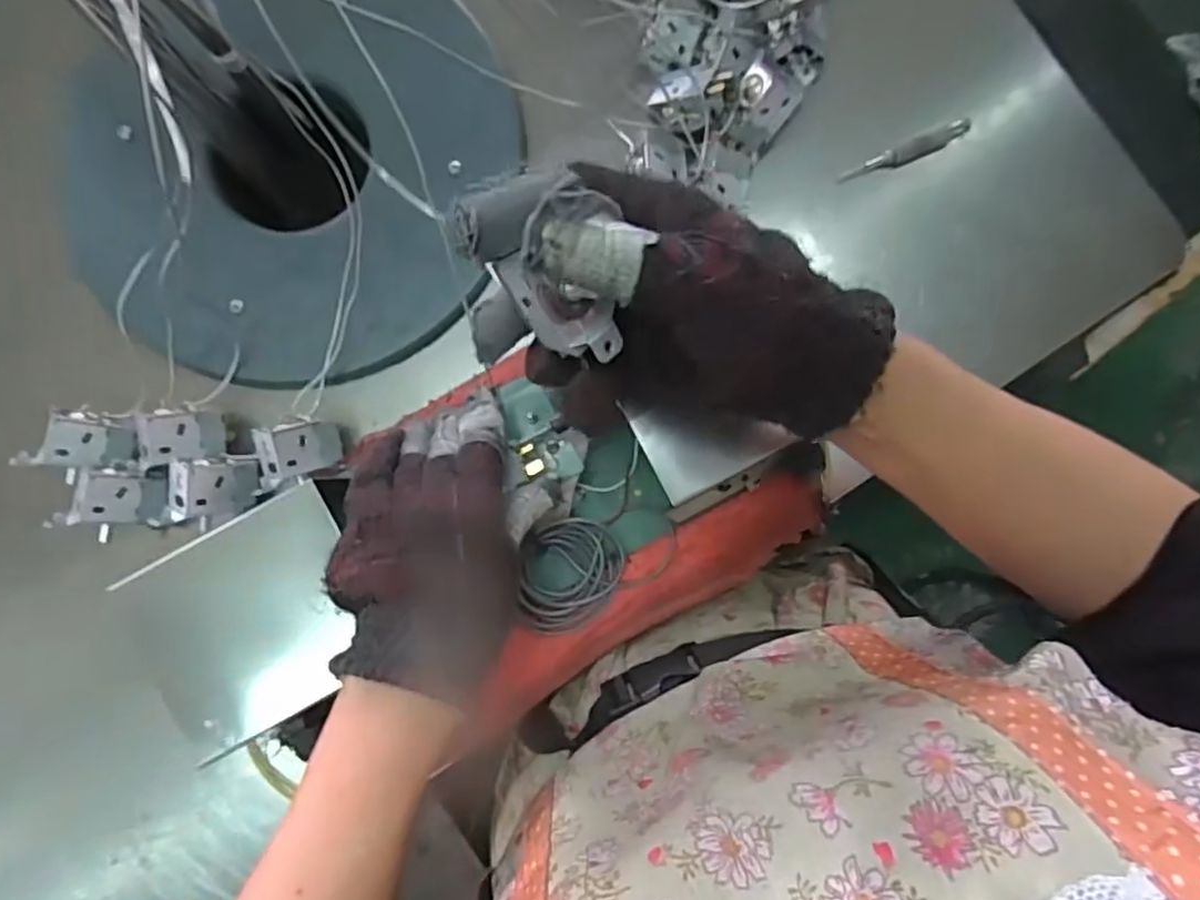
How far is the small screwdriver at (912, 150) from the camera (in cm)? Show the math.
Edge pixels: (839, 183), (971, 122)
Actual size across the view ≈ 10.4 cm
Size in pixels = √((971 - 839)² + (183 - 122)²) = 145 px
Focal length ≈ 690 px
Depth = focal length · actual size / size in pixels = 690 · 10.4 / 145 = 49.5 cm
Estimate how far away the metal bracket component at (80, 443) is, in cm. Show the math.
Edge pixels: (11, 459), (134, 458)
Actual size across the view ≈ 7.9 cm
Size in pixels = √((134 - 11)² + (459 - 458)²) = 123 px
Depth = focal length · actual size / size in pixels = 690 · 7.9 / 123 = 44.3 cm
